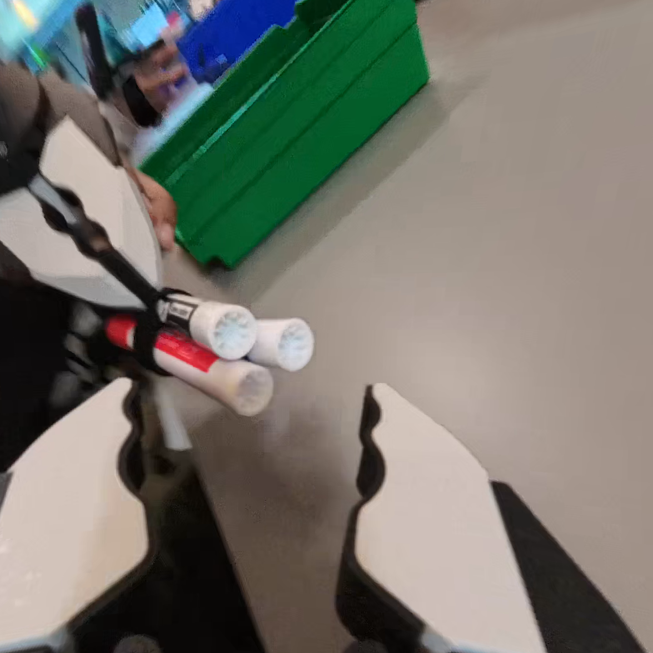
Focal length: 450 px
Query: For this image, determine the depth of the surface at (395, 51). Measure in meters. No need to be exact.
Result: 0.47 m.
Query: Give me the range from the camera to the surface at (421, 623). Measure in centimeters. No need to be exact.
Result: 6 cm.
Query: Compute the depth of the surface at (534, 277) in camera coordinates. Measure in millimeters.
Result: 259 mm.
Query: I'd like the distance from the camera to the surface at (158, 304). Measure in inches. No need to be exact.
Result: 7 in.
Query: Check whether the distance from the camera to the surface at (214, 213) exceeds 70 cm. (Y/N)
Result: N.
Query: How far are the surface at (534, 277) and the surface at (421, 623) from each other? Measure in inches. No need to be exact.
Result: 9 in.
